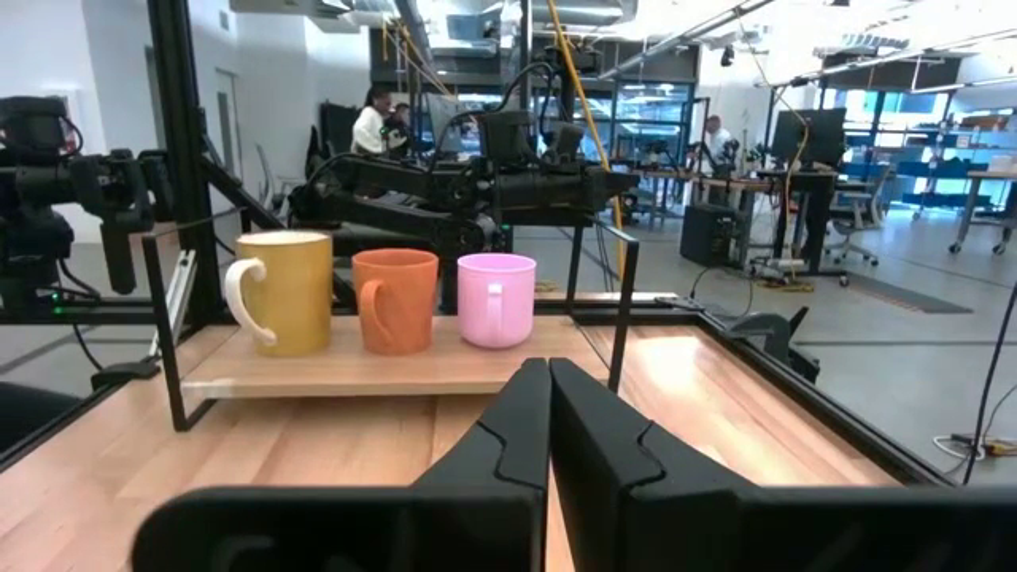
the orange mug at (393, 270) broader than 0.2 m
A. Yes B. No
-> B
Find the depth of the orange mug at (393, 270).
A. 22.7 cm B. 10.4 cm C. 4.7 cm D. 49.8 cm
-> D
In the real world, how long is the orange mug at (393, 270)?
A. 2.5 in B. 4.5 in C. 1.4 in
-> B
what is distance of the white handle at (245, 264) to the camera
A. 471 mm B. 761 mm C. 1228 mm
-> A
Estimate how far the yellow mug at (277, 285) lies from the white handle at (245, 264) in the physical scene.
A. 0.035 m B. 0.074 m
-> A
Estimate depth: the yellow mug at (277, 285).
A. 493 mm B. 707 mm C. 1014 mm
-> A
